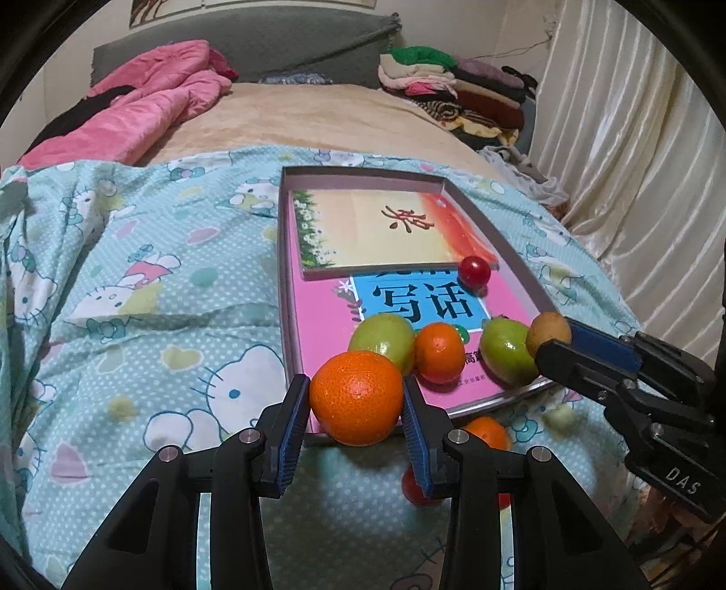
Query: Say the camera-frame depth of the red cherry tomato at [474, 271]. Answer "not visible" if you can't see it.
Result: Around 22.9 cm.
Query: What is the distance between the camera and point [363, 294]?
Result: Around 22.0 cm.
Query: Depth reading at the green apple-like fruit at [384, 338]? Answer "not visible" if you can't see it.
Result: Around 15.2 cm.
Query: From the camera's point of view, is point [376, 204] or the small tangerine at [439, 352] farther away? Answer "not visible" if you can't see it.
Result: Point [376, 204].
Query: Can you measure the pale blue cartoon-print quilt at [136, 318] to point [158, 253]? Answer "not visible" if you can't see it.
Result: Around 7.6 cm.
